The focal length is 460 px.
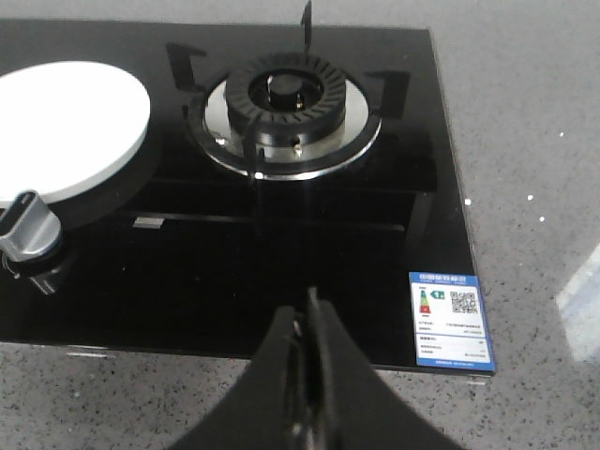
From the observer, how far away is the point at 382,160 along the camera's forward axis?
39.2 centimetres

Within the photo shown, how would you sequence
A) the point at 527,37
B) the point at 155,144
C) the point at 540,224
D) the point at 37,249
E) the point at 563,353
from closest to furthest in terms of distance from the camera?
the point at 563,353, the point at 37,249, the point at 540,224, the point at 155,144, the point at 527,37

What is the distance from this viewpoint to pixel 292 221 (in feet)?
1.153

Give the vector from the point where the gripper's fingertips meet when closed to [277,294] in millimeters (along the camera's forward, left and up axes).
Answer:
(195, 16, -23)

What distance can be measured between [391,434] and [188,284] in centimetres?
27.2

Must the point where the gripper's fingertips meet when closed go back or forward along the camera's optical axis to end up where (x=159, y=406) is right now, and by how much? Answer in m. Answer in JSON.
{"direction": "forward", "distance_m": 0.155}

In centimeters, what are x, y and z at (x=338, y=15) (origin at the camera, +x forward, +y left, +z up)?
(56.7, -5.1, 24.2)

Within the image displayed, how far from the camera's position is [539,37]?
523mm

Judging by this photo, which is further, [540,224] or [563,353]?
[540,224]

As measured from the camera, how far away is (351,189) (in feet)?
1.216

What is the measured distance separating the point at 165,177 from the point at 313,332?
31.5 centimetres

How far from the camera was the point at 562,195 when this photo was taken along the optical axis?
370 millimetres

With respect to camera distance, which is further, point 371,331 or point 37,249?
point 37,249

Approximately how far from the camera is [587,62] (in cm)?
49.0

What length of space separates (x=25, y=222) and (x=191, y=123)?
0.525 ft

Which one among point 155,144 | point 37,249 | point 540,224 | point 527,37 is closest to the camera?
point 37,249

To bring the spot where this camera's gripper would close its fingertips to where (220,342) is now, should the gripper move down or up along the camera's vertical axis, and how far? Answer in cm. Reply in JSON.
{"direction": "down", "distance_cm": 4.9}

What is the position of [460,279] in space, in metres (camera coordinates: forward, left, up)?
(0.315, -0.111, -0.045)

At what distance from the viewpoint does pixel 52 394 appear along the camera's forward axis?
0.278m

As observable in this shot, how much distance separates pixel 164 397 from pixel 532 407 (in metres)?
0.214

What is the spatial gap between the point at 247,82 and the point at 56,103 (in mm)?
189

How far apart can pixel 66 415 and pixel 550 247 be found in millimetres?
338

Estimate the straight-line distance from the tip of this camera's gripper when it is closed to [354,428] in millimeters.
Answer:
52

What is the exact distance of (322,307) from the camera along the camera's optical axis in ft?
0.361

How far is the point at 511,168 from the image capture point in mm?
391

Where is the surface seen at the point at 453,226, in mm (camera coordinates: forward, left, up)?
(345, -116, -9)

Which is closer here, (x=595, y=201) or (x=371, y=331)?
(x=371, y=331)
